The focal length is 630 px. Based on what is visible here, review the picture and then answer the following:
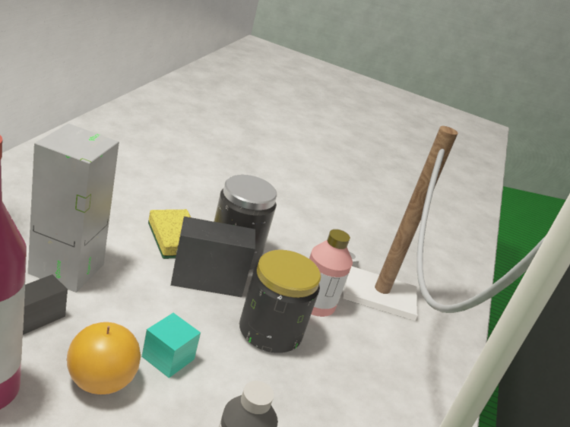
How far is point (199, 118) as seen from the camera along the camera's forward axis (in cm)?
138.5

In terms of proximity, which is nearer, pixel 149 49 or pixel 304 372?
pixel 304 372

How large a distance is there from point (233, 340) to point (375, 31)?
2.262 meters

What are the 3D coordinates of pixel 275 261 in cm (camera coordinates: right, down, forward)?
(-1.2, 6.2, 80.9)

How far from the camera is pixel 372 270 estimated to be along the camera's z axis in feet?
3.441

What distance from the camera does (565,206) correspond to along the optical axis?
0.382 m

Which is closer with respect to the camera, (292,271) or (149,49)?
(292,271)

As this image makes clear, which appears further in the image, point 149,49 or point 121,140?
point 149,49

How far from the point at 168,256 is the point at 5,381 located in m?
0.332

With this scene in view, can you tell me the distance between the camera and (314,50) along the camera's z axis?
2.853m

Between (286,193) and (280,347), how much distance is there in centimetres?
43.5

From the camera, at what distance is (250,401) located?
0.598 metres

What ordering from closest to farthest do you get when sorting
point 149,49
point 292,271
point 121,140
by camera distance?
point 292,271 → point 121,140 → point 149,49

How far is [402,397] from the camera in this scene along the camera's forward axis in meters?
0.820

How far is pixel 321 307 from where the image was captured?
90.6 cm

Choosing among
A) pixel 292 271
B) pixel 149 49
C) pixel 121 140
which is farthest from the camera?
pixel 149 49

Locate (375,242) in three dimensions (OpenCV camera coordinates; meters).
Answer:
(0.162, 0.052, 1.127)

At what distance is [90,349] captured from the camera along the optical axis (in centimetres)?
66.9

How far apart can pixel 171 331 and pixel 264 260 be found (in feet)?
0.482

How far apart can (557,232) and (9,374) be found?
1.767ft

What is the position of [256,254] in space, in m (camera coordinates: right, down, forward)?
(-0.043, 0.062, 0.947)

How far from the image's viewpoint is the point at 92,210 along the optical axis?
78.6 cm

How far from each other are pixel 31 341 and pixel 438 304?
47.0 centimetres
